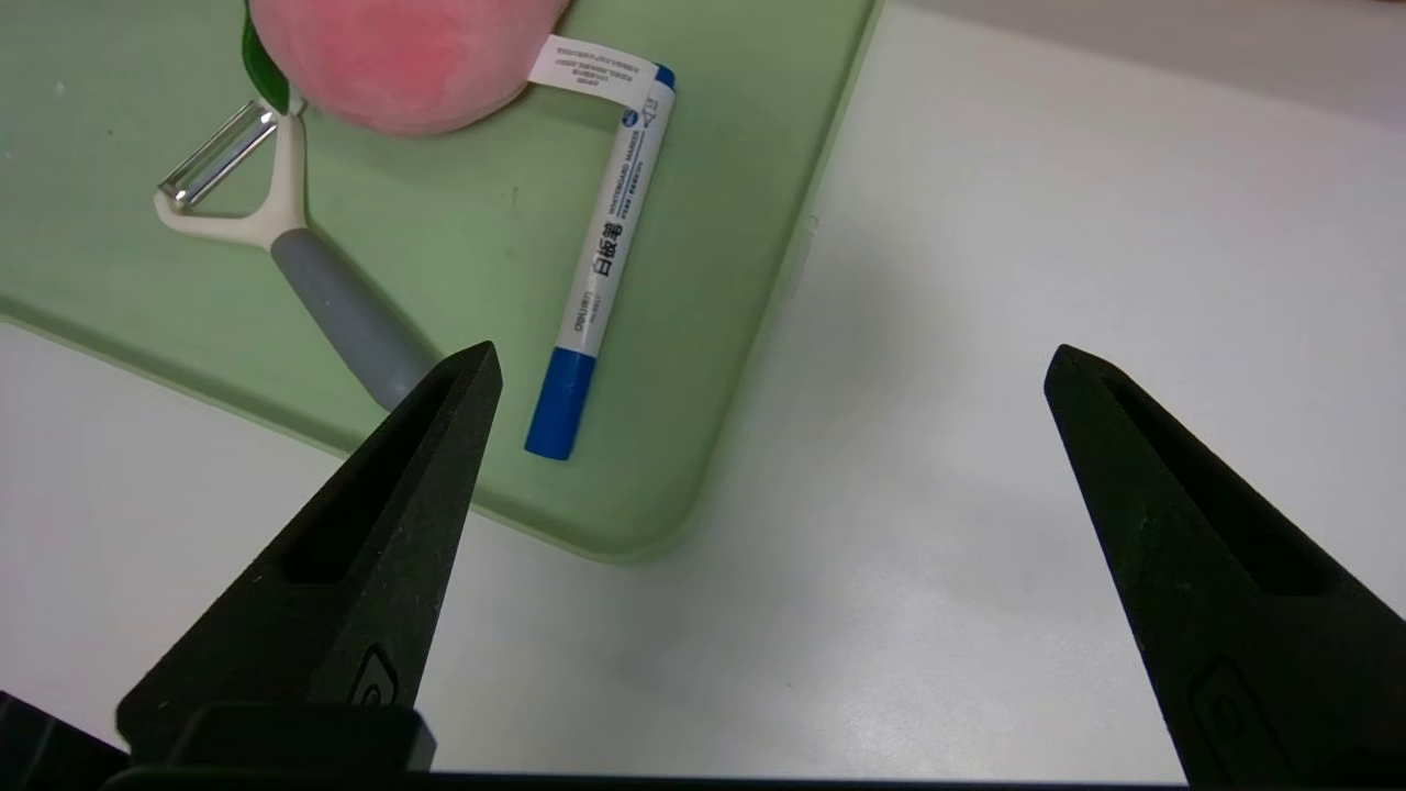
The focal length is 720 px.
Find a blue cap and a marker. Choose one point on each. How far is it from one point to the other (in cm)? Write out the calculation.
Blue cap: at (573, 366), depth ~ 24.9 cm
Marker: at (642, 124), depth ~ 25.0 cm
Offset in the image plane ~ 8.8 cm
Depth offset = 25.0 - 24.9 = 0.1 cm
Distance = sqrt(offset in the image plane**2 + depth offset**2) = sqrt(8.8**2 + 0.1**2) = 8.8 cm
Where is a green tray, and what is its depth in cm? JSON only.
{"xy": [456, 210], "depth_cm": 27.4}
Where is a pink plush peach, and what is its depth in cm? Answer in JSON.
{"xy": [408, 64], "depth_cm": 21.8}
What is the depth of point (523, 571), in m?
0.261
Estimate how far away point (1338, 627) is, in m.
0.065
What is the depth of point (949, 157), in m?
0.253
